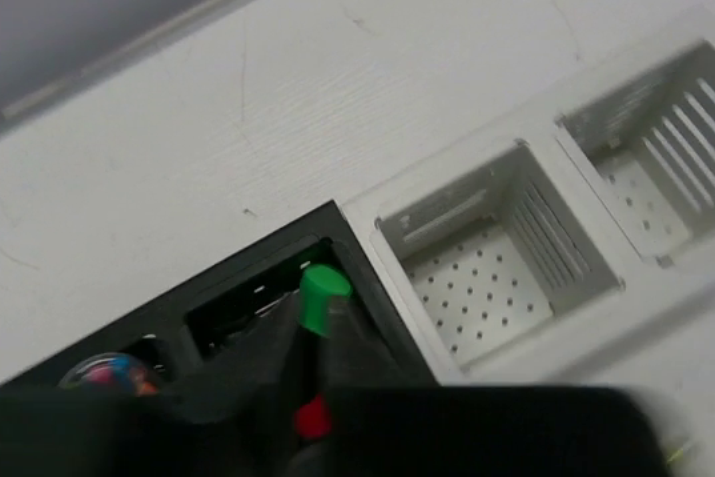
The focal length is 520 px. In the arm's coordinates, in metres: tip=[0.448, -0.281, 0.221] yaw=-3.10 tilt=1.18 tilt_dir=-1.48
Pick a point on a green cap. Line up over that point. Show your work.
Green cap: pixel (322, 283)
Going straight down, the gripper lands at: (365, 362)
Offset right in the image ~ -0.010 m
Offset up in the image ~ 0.026 m
Image right, in the arm's axes = (cos(yaw), sin(yaw)) = (cos(-3.10), sin(-3.10)) = (-0.999, -0.042)
Image up, in the arm's axes = (-sin(yaw), cos(yaw)) = (0.042, -0.999)
Move = offset right * image right + offset up * image up = -0.010 * (-0.999, -0.042) + 0.026 * (0.042, -0.999) = (0.011, -0.026) m
Target = tip + move = (0.448, -0.281) + (0.011, -0.026) = (0.459, -0.307) m
Distance to move = sqrt(0.011**2 + (-0.026)**2) = 0.028 m
Lined up to begin with (within 0.02 m)? 0.028 >= 0.02, so no
